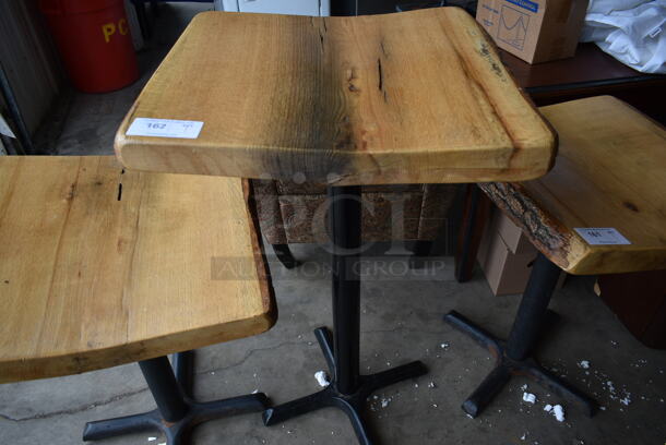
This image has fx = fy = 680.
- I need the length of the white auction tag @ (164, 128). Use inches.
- 4.0 in
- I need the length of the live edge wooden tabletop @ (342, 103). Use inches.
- 23.8 in
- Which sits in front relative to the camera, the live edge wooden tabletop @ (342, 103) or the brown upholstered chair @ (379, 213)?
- The live edge wooden tabletop
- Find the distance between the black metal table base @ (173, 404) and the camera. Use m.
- 1.545 m
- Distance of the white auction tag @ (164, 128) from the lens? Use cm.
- 95.5 cm
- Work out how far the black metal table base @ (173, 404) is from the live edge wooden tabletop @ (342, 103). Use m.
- 0.880 m
